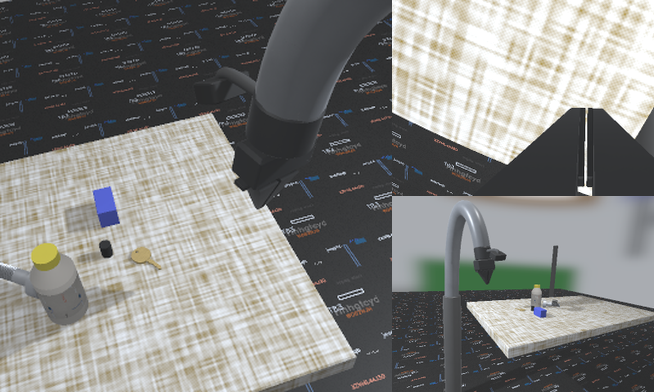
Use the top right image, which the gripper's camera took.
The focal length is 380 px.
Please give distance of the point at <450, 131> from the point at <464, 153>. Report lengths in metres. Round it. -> 0.97 metres
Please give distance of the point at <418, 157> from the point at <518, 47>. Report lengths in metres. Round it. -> 1.18 metres
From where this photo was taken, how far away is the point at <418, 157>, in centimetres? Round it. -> 134 centimetres
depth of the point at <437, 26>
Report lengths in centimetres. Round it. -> 26 centimetres
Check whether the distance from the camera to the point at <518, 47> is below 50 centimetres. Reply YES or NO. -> YES
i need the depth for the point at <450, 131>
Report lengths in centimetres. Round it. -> 31 centimetres
